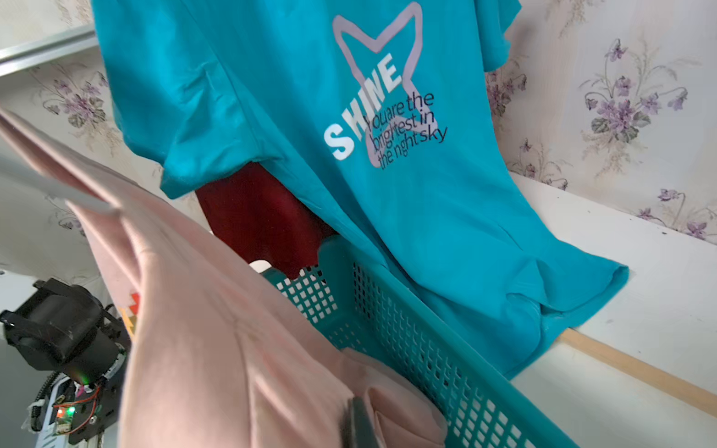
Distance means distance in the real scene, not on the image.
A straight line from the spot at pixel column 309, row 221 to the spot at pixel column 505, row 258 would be 256 mm long.
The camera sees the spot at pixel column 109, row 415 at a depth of 377 mm.
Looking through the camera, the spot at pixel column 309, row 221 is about 354 mm away.
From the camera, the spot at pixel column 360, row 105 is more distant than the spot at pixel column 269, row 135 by 57 mm.
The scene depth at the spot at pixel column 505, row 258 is 409 mm.
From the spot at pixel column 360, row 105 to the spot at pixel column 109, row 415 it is 485 mm.
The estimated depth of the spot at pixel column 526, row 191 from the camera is 569 mm.
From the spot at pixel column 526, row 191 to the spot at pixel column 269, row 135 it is 478 mm.
